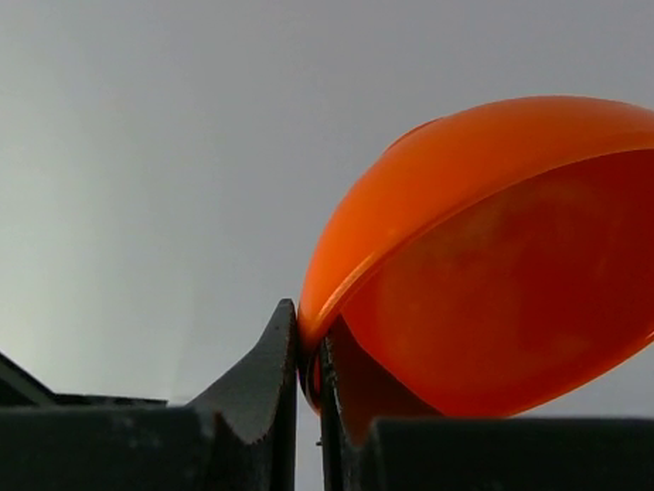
How far off is the point at (174, 94) from whoever took this picture in inches?
19.0
Estimate how far from the lens the orange bowl seen at (532, 252) is. Use inches.
7.2
Please compute the straight-line distance between the orange bowl seen at (532, 252) and the point at (589, 40). Use inches.
10.6
Tell me how far it is between the point at (285, 344) and the point at (230, 126). Use inches.
16.6
Please report the distance between the lens and the point at (230, 126). Use inches.
19.8
How far does the point at (589, 40) lie from the point of view of this shot in inches?
15.0
which one closer to camera, the point at (125, 235) or the point at (486, 269)?
point at (486, 269)
Does the point at (371, 41) sit beyond the 20 in mark from the camera? Answer yes or no.
No.
